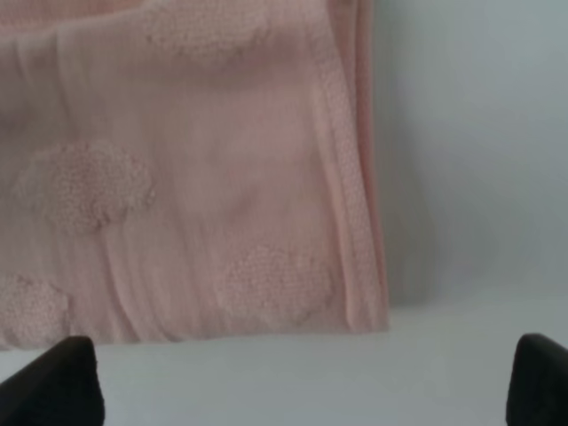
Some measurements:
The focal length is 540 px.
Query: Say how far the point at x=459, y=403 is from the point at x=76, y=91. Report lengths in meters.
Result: Around 0.177 meters
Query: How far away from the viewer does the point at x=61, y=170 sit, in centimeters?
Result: Around 18.7 centimeters
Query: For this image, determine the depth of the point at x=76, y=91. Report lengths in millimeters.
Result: Around 180 millimeters
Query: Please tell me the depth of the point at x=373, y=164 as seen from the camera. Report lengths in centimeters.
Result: Around 18.0 centimeters
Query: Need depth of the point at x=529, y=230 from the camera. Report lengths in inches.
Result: Around 7.5 inches
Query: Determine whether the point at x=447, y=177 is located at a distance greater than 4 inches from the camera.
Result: Yes
